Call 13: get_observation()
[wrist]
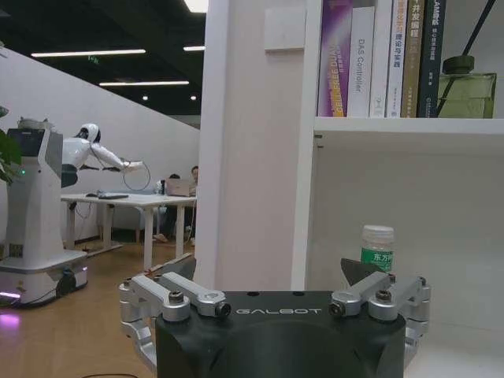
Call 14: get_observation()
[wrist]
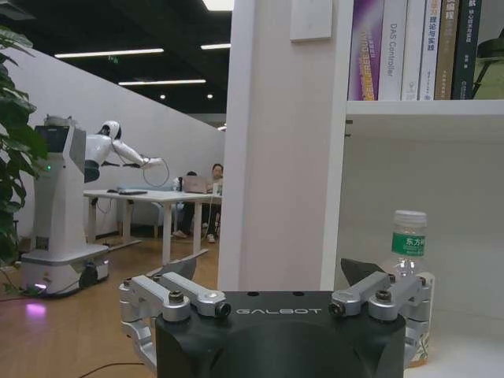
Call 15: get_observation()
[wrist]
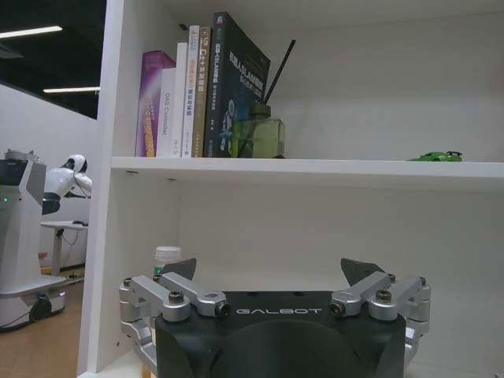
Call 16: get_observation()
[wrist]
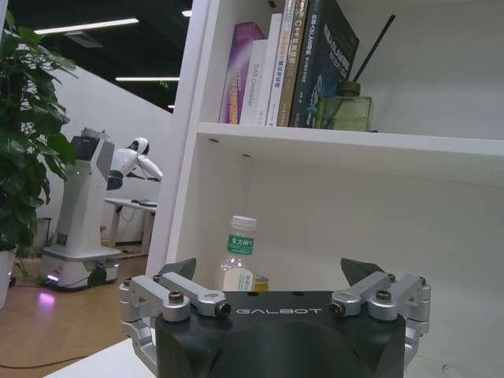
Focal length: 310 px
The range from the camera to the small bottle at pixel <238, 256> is 19.0 in.
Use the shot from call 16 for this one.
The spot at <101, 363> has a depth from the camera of 15.1 in.
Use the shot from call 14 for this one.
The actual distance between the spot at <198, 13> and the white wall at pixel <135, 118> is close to 90.1 in.
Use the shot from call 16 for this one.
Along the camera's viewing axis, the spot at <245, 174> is 27.6 in out.
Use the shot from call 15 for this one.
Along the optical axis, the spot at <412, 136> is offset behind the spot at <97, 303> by 4.4 in.
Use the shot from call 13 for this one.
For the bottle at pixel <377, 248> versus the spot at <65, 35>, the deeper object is the spot at <65, 35>.
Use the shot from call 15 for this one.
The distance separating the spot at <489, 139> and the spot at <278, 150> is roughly 15.6 in.
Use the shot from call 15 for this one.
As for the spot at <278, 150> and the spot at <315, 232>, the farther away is the spot at <315, 232>.
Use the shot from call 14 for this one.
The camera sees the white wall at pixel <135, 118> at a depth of 184.5 in.
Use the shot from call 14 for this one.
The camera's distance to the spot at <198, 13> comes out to 212.3 in.
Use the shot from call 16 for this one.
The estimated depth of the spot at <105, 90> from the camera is 157.7 in.
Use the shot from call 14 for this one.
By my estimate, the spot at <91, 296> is 91.8 in from the camera.
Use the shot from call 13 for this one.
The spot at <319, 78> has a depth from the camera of 18.0 in.
